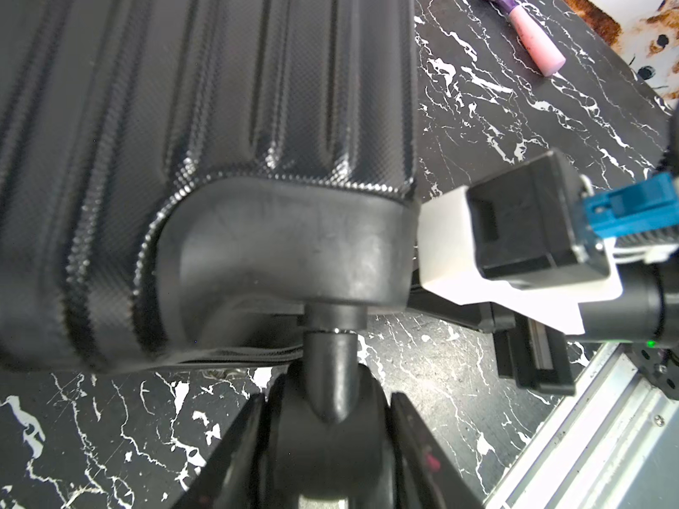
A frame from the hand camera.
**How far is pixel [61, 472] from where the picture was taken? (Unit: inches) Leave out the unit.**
8.6

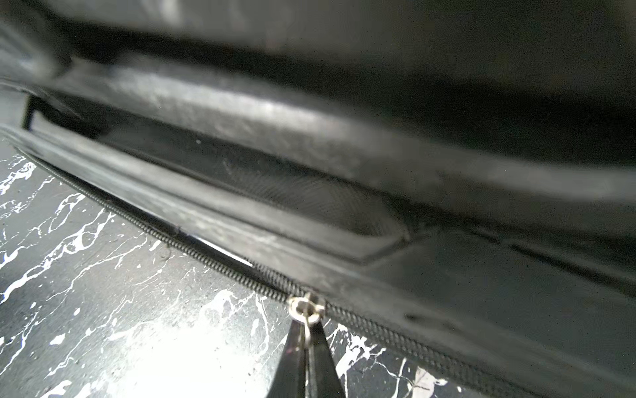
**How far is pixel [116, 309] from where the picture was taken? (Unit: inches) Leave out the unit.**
7.3

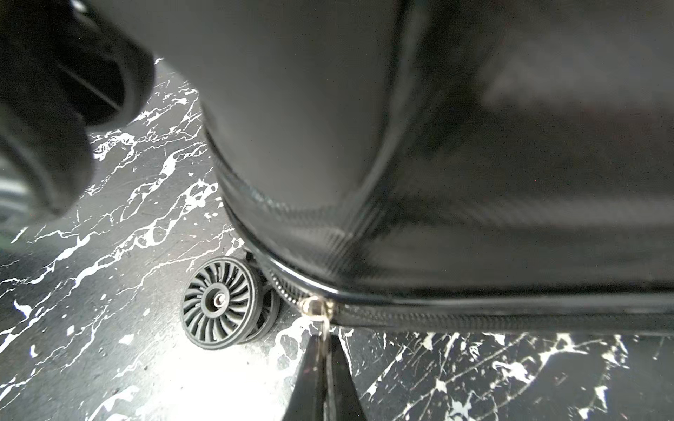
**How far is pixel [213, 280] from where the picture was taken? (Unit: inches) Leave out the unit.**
6.5

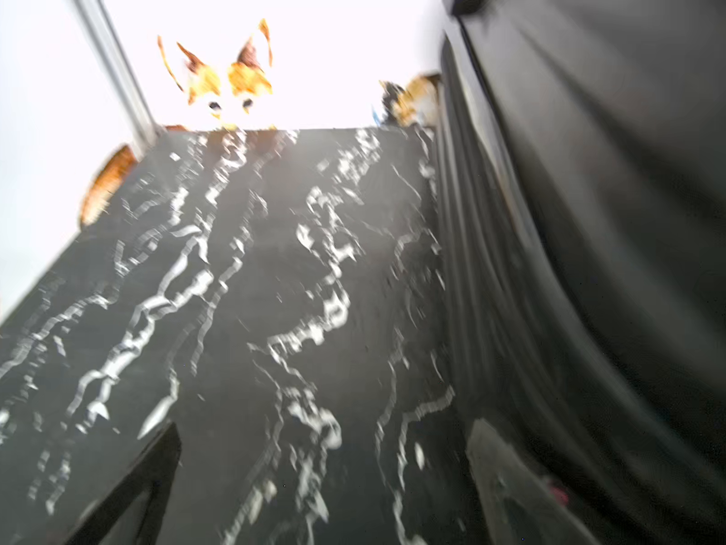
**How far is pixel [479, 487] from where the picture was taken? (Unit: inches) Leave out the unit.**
3.9

